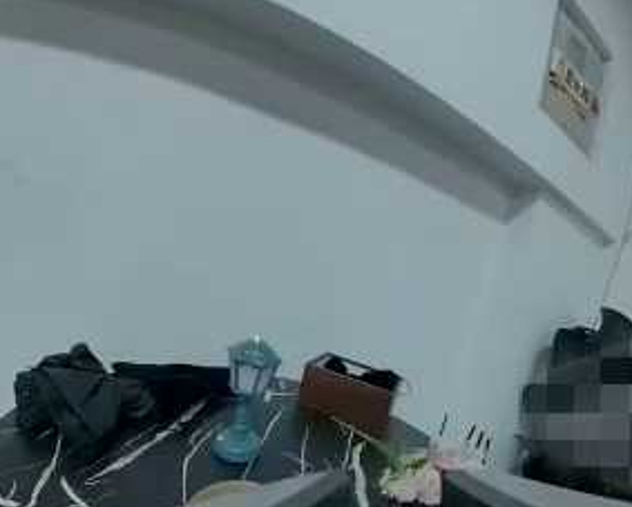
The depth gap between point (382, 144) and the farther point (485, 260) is 19.8cm.
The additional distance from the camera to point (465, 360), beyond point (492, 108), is 29.3cm.
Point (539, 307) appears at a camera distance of 111.4cm.
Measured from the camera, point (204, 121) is 72.3cm away.
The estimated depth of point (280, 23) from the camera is 65.6cm.
